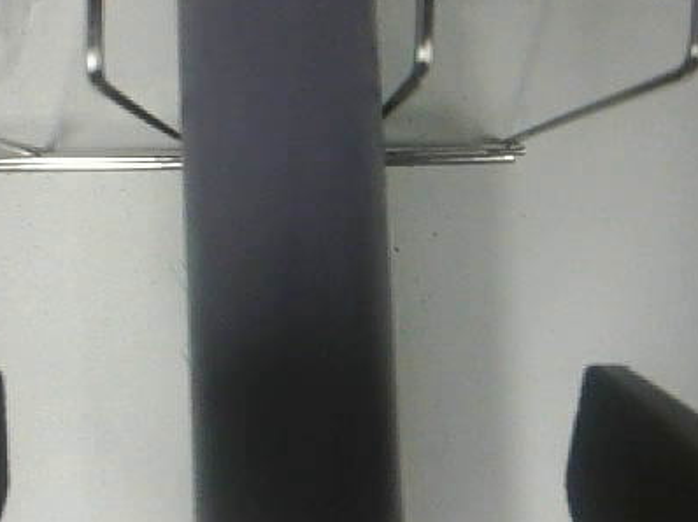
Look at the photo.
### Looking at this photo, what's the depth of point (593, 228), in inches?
8.9

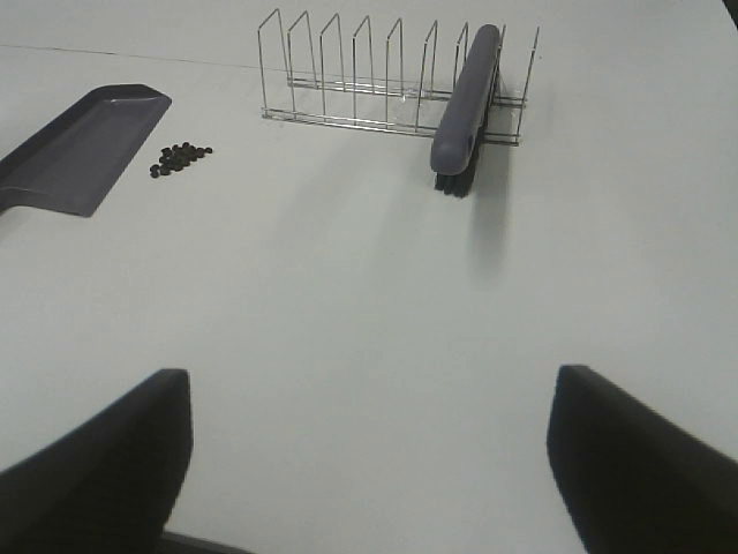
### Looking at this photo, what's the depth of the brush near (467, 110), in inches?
18.8

